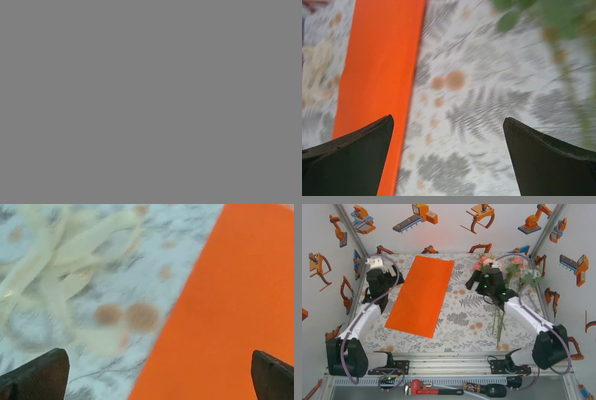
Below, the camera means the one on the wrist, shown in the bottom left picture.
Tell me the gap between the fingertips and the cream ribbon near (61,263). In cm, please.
25.0 centimetres

